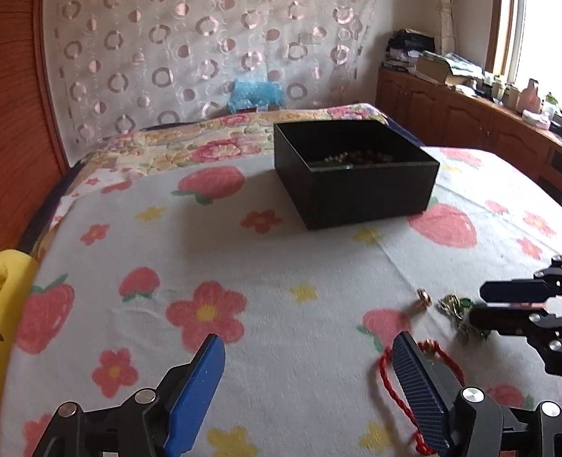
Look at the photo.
Question: is the spot at pixel x=474, y=248 more distant from the lens than the spot at pixel x=246, y=408
Reply YES or NO.
Answer: YES

Question: is the spot at pixel x=512, y=121 more distant from the lens than the spot at pixel x=120, y=370
Reply YES or NO.
Answer: YES

Question: is the spot at pixel x=290, y=454 more distant from the lens than the spot at pixel x=64, y=287
Reply YES or NO.
Answer: NO

Question: In three-dimensional space, how far apart are the spot at pixel x=290, y=454 and the spot at pixel x=199, y=316 (centimeters)? Number only.
Answer: 10.5

Question: 9.8 cm — is the spot at pixel x=199, y=316 closer than that to the camera? Reply YES or NO.
Answer: NO

Question: Distance between the spot at pixel x=474, y=248 and the spot at pixel x=64, y=287 please
Measure in centimeters. Number only.
Answer: 37.4

Question: Measure the spot at pixel x=512, y=121 to the spot at pixel x=246, y=408, straight line. Measure in centimeters. Number only.
Answer: 157.1

